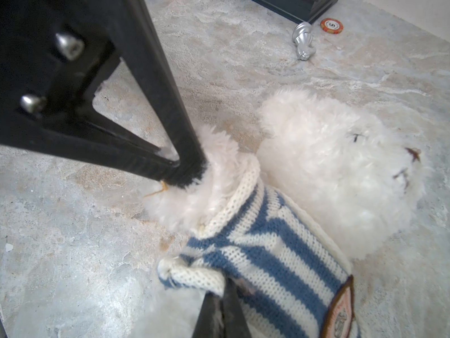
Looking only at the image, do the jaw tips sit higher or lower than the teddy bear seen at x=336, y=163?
The jaw tips are lower in the image.
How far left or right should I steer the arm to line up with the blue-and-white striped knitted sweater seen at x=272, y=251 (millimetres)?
Estimate: 28 mm to the right.
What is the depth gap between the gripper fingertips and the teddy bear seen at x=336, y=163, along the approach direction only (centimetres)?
5.7 cm forward.
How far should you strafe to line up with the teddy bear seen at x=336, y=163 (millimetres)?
83 mm to the right, roughly.
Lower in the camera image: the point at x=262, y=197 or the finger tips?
In the camera image, the finger tips appear lower than the point at x=262, y=197.
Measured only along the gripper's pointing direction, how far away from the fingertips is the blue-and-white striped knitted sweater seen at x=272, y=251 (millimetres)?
6 mm from the fingertips.
